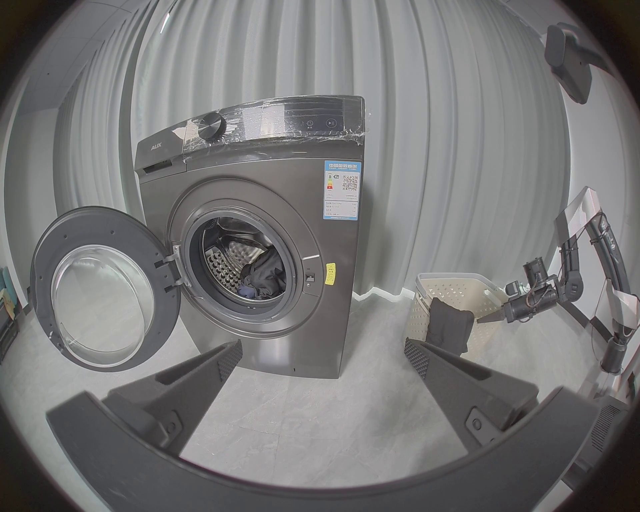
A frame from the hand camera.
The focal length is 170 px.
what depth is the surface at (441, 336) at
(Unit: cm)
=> Approximately 42.9 cm.
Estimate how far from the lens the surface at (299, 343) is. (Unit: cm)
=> Approximately 48.6 cm.
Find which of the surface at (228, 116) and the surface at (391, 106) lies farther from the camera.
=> The surface at (391, 106).
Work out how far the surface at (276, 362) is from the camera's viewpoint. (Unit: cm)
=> Approximately 54.2 cm.
